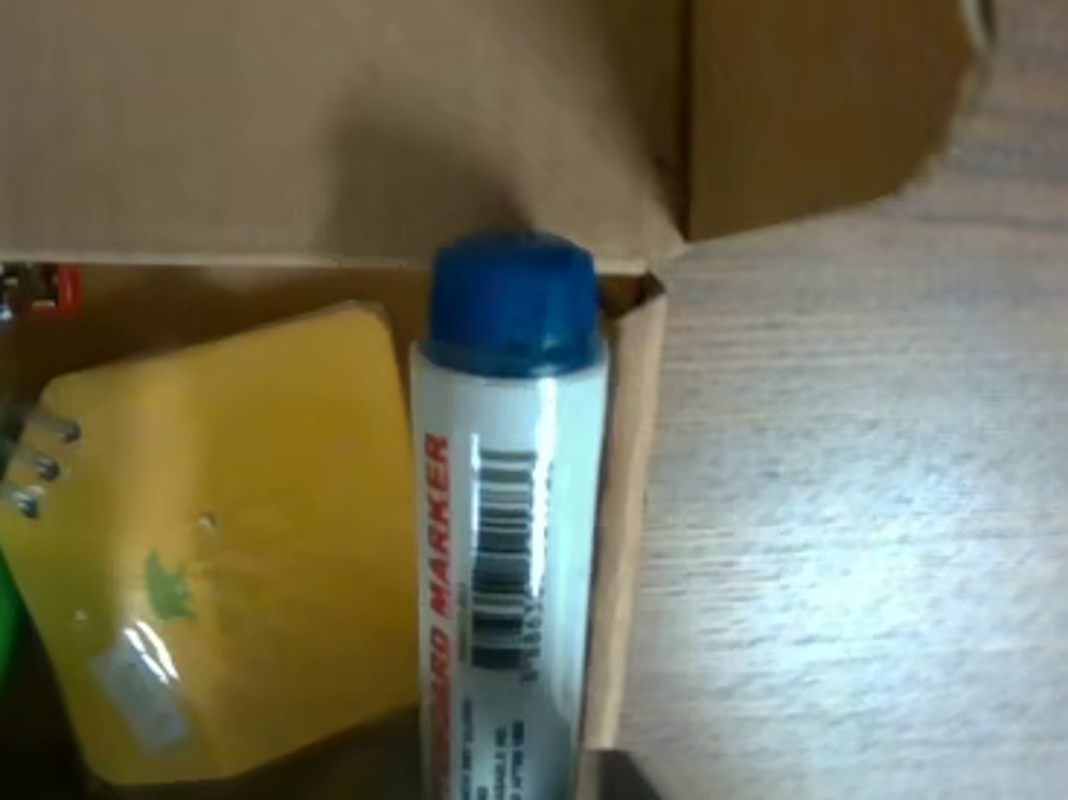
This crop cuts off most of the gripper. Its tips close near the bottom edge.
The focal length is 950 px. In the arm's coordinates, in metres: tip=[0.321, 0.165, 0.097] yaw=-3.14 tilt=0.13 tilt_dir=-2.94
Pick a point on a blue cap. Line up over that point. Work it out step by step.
Blue cap: pixel (531, 344)
Spot straight below the gripper: (490, 789)
Gap right in the picture ≈ 0.003 m
Gap up in the picture ≈ 0.047 m
Picture right, in the arm's axes = (cos(yaw), sin(yaw)) = (cos(-3.14), sin(-3.14)) = (-1.000, -0.002)
Picture up, in the arm's axes = (-sin(yaw), cos(yaw)) = (0.002, -1.000)
Move = gap right · picture right + gap up · picture up = 0.003 · (-1.000, -0.002) + 0.047 · (0.002, -1.000) = (-0.003, -0.047) m
New position = tip + move = (0.321, 0.165) + (-0.003, -0.047) = (0.318, 0.118) m
Distance to move = √((-0.003)² + (-0.047)²) = 0.047 m
Already lined up (within 0.02 m)? 0.047 ≥ 0.02, so no
